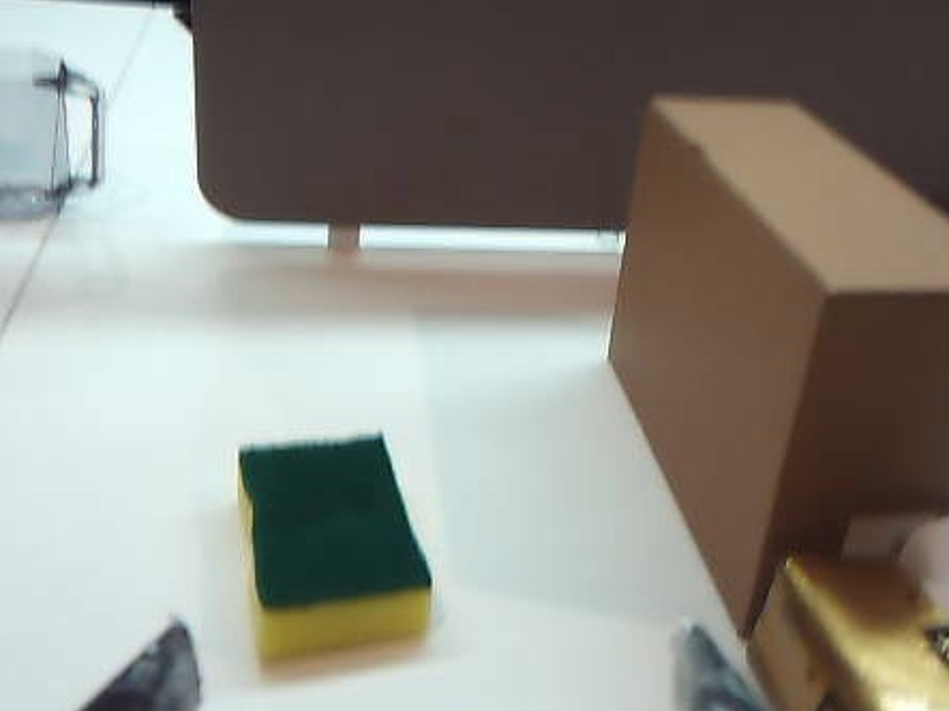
If the sponge located at (337, 564) were shoved sideways into the tissue pack located at (877, 686), which side of the sponge located at (337, 564) would take the hit, right or left, as the camera sees it?
a: right
b: left
a: right

If the camera photo were rotated 180 degrees, which side of the tissue pack located at (877, 686) would the sponge located at (337, 564) appear on: left or right?
a: right
b: left
a: right

Someone mistakenly called the bigger of these two the smaller one. Which did they call smaller, the sponge located at (337, 564) or the brown cardboard box located at (819, 339)?
a: the sponge
b: the brown cardboard box
b: the brown cardboard box

Pushing a blind up over this picture from the bottom, which disappears first: the tissue pack located at (877, 686) or the sponge located at (337, 564)?
a: the sponge
b: the tissue pack
b: the tissue pack

Measuring distance in pixels from the image's bottom edge, which of the sponge located at (337, 564) or the tissue pack located at (877, 686) is closer?
a: the tissue pack
b: the sponge
a: the tissue pack

